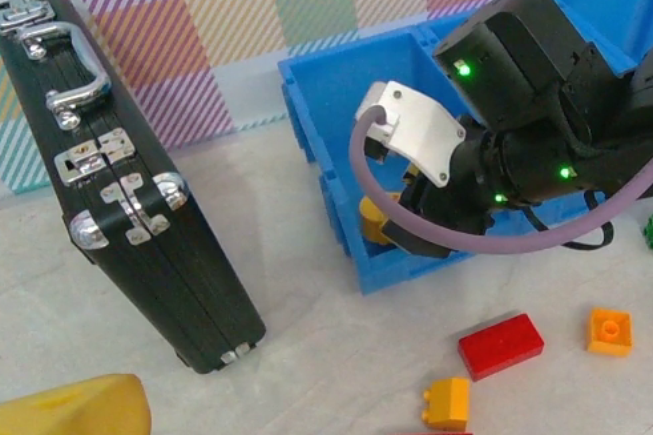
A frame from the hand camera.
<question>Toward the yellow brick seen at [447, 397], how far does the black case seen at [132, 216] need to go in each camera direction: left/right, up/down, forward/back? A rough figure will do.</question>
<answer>180 millimetres to the right, then 137 millimetres down, then 107 millimetres forward</answer>
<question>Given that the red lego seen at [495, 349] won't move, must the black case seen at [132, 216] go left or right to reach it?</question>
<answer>right</answer>
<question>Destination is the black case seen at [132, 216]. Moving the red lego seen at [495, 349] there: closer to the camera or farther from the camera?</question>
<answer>closer</answer>
